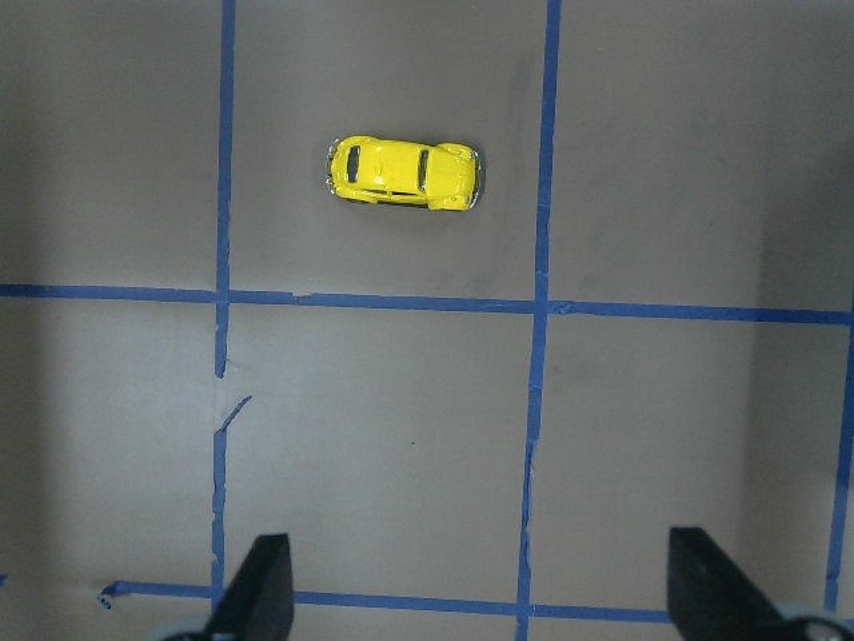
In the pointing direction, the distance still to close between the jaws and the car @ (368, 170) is 0.290 metres.
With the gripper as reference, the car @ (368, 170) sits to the left.
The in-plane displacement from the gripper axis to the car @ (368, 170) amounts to 0.056 metres left and 0.138 metres up.
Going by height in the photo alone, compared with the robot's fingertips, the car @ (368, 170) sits higher.
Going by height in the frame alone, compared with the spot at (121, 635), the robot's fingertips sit higher.
